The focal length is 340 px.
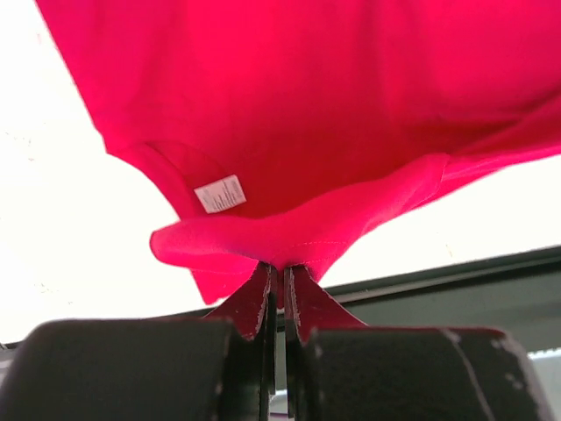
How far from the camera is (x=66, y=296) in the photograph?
1.205 ft

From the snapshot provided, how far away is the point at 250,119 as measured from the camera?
0.895ft

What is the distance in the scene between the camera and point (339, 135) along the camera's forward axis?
277 mm

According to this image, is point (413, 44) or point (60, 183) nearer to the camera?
point (413, 44)

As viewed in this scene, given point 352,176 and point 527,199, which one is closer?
point 352,176

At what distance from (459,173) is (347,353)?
0.954 feet

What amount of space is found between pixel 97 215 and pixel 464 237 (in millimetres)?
350

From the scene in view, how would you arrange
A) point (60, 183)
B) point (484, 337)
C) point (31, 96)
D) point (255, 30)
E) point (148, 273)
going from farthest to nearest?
point (148, 273) → point (60, 183) → point (31, 96) → point (255, 30) → point (484, 337)

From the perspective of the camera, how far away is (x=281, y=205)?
30.1 cm

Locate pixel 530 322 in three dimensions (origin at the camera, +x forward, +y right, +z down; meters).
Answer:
(0.379, 0.274, 0.123)

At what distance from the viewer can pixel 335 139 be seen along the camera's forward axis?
27.9 centimetres

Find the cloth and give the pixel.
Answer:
[289,238]

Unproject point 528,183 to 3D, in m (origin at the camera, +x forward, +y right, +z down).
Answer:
(0.304, 0.217, -0.025)

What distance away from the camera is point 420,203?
30.4cm

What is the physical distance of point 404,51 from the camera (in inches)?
9.71

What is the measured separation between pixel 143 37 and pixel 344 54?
145mm

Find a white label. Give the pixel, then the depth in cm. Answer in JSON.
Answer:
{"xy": [220, 194], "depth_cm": 30.3}

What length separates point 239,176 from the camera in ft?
0.973

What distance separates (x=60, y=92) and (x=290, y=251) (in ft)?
0.818
